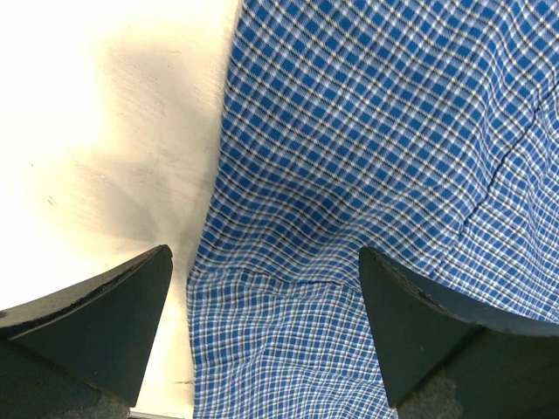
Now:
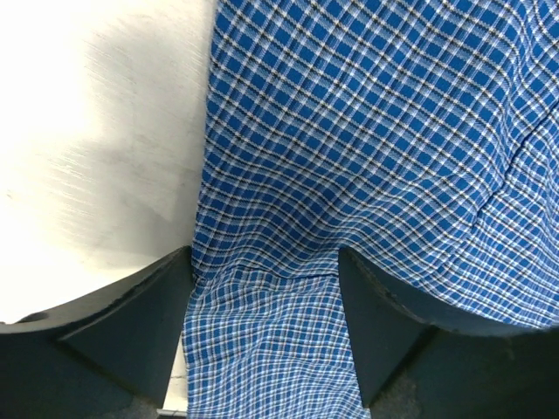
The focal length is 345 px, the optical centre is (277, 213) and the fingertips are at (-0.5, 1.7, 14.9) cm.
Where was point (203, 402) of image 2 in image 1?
[208, 406]
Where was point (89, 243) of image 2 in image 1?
[113, 246]
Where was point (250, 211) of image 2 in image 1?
[255, 221]
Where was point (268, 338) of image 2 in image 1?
[272, 344]
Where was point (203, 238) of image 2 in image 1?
[209, 237]
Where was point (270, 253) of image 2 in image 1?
[274, 259]
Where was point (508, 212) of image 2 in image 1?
[493, 222]
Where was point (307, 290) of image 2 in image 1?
[308, 296]
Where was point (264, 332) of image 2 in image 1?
[267, 338]
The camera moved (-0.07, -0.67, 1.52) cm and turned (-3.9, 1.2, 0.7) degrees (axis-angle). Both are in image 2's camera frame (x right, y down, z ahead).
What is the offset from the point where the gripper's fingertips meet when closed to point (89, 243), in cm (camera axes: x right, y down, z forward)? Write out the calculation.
Same point in image 1: (113, 246)
Lens distortion: small
Without the rotation = (113, 246) rotated by (3.9, -1.2, -0.7) degrees = (105, 225)
Parallax in y = 225 - 243 = -18 px
Pixels from centre = 225 - 213 = 12 px
Depth = (focal length · move down - pixels from centre · move ahead) / parallax = (345 · (-0.67) - 12 · 1.52) / (-18) = (-231.15 - 18.24) / (-18) = -249.39 / (-18) = 13.9 cm
Right of the camera = (x - centre x) · depth / focal length = (89 - 277) · 13.9 / 345 = -7.6 cm
Down from the camera = (y - centre y) · depth / focal length = (243 - 213) · 13.9 / 345 = 1.2 cm
From the fingertips = (right, down, depth) - fingertips = (-7.6, 1.2, 13.9) - (-0.5, 1.7, 14.9) = (-7.1, -0.5, -1.0) cm
Between the fingers? no
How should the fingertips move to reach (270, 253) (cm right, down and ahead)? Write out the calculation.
Same point in image 1: (274, 259)
Lens distortion: small
Without the rotation = (274, 259) rotated by (3.9, -1.2, -0.7) degrees = (267, 235)
Parallax in y = 235 - 253 = -18 px
Pixels from centre = 235 - 213 = 22 px
Depth = (focal length · move down - pixels from centre · move ahead) / parallax = (345 · (-0.67) - 22 · 1.52) / (-18) = (-231.15 - 33.44) / (-18) = -264.59 / (-18) = 14.7 cm
Right of the camera = (x - centre x) · depth / focal length = (270 - 277) · 14.7 / 345 = -0.3 cm
Down from the camera = (y - centre y) · depth / focal length = (253 - 213) · 14.7 / 345 = 1.7 cm
From the fingertips = (right, down, depth) - fingertips = (-0.3, 1.7, 14.7) - (-0.5, 1.7, 14.9) = (0.2, 0.0, -0.2) cm
Between the fingers? yes
